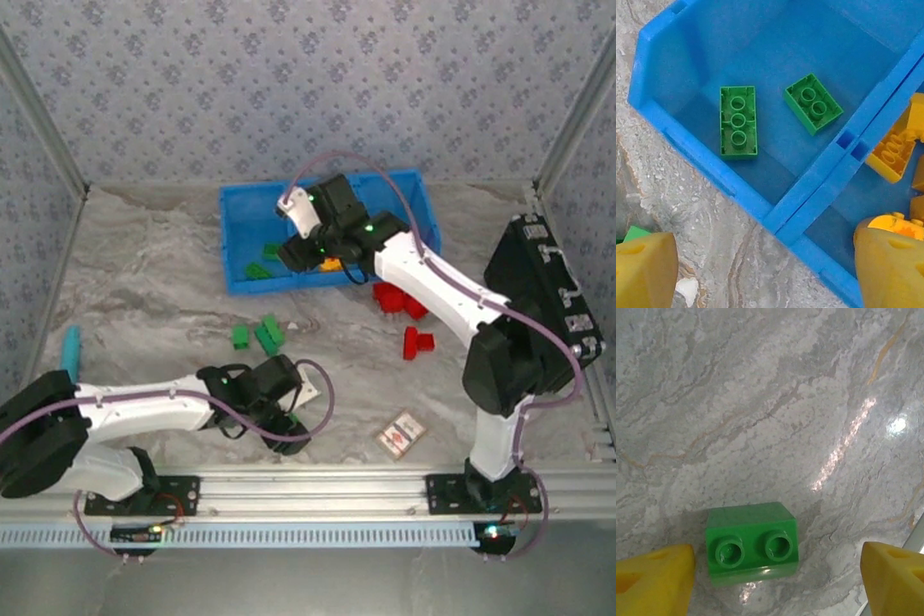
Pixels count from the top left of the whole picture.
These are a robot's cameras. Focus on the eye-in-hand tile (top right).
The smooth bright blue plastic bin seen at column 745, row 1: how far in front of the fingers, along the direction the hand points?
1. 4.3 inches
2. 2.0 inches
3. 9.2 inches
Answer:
3
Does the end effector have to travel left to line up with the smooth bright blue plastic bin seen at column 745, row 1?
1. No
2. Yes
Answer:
2
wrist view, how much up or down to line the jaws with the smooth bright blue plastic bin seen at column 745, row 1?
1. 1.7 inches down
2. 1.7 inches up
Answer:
2
